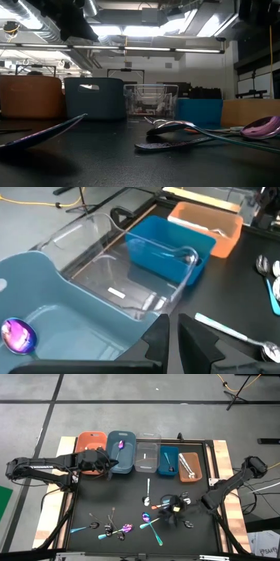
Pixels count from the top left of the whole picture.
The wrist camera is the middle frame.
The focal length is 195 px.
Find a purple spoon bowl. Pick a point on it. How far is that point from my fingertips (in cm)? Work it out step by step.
Where the fingertips would meet: pixel (171, 321), depth ≈ 11.0 cm
Purple spoon bowl: pixel (18, 335), depth ≈ 30.1 cm
Ahead = object depth - fingertip depth = 30.1 - 11.0 = 19.1 cm
Right of the fingertips ≈ -22.3 cm
Down from the fingertips ≈ 5.5 cm
Straight-line distance = √(ahead² + right² + down²) = √(19.1² + (-22.3)² + 5.5²) = 29.9 cm
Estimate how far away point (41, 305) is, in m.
0.362
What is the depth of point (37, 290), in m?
0.342
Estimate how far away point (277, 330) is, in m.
0.375
